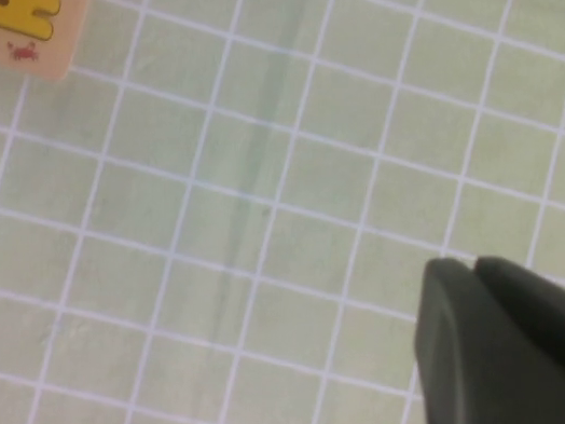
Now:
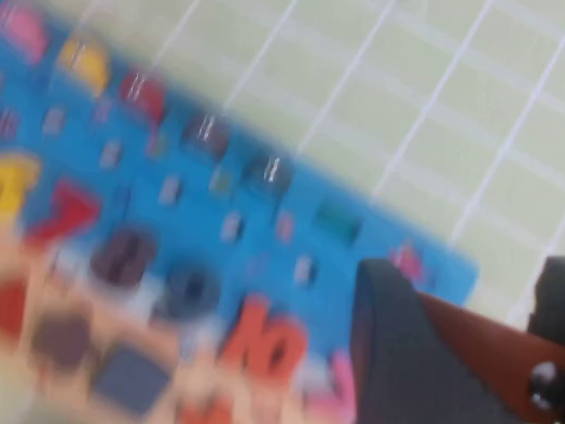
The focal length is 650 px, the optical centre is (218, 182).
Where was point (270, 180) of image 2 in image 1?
out of view
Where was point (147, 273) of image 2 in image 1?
out of view
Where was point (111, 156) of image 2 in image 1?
out of view
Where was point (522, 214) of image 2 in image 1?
out of view
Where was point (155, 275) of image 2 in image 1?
out of view
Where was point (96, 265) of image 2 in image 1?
out of view
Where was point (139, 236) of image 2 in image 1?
out of view
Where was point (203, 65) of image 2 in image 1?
out of view
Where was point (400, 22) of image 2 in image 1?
out of view
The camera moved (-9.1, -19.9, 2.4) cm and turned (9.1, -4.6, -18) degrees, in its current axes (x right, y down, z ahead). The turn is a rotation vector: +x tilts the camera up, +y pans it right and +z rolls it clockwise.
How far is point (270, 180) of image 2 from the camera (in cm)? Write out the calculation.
Same point in image 1: out of view, so can't triangulate
Depth by eye: about 35.5 cm
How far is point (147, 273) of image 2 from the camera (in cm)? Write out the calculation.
Same point in image 1: out of view, so can't triangulate
Depth by eye: about 34.2 cm
